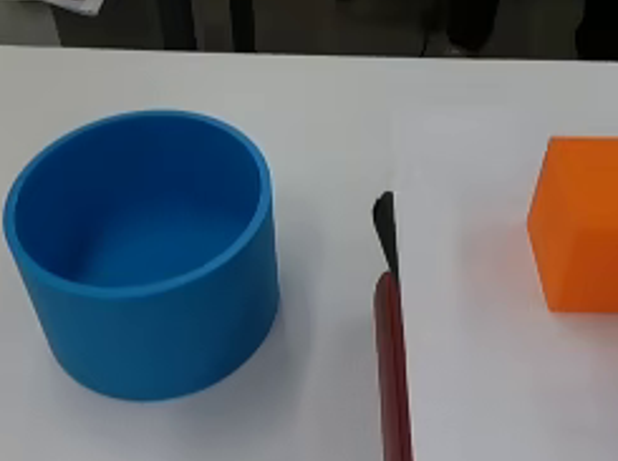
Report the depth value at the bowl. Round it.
0.57 metres

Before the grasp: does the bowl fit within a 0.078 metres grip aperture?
no

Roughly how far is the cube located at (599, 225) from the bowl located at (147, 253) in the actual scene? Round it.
0.36 metres

